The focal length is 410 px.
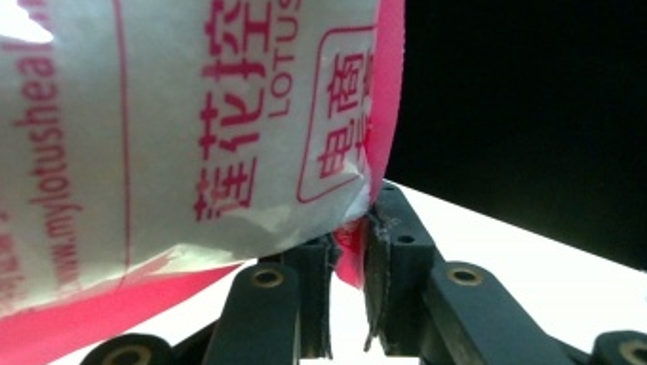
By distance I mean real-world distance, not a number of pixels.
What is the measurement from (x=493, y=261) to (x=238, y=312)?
0.759 ft

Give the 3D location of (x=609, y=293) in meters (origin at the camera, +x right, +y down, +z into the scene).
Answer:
(0.164, 0.064, 0.242)

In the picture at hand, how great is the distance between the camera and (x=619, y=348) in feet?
0.20

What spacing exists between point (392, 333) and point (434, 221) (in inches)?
8.76

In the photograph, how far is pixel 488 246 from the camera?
0.904ft

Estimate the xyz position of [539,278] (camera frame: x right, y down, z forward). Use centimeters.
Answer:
(12.8, 5.7, 24.9)

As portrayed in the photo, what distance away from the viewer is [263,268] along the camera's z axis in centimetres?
7.5

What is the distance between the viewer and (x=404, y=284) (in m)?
0.08

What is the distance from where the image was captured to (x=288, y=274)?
0.07m

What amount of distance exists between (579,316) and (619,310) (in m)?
0.03

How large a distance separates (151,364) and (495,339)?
0.05 meters

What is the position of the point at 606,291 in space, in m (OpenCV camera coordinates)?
(0.162, 0.063, 0.243)

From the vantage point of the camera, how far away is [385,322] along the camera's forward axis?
82mm

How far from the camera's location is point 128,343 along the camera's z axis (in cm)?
6.1

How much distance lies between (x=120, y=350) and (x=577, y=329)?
8.94 inches

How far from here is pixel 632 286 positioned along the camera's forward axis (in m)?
0.25

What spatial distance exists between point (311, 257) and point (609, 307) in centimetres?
22.5

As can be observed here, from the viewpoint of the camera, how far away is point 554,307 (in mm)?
228
